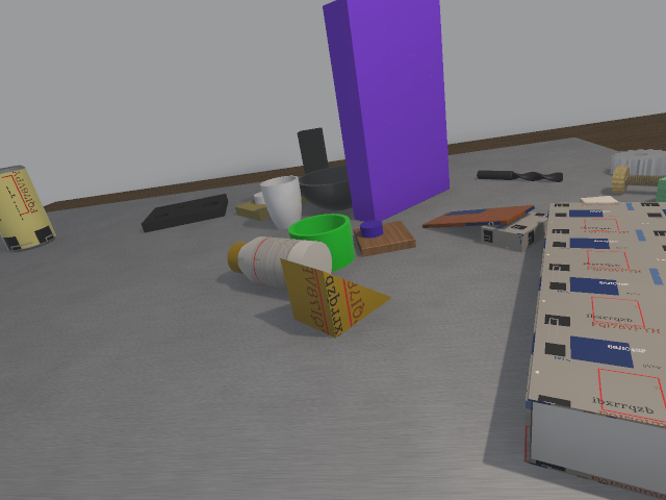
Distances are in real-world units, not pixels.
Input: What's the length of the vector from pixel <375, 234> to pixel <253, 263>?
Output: about 0.132 m
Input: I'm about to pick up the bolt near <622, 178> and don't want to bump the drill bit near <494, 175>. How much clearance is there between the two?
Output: about 0.063 m
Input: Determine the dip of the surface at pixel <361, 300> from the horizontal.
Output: about 90 deg
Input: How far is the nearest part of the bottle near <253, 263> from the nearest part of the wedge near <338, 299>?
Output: about 0.009 m
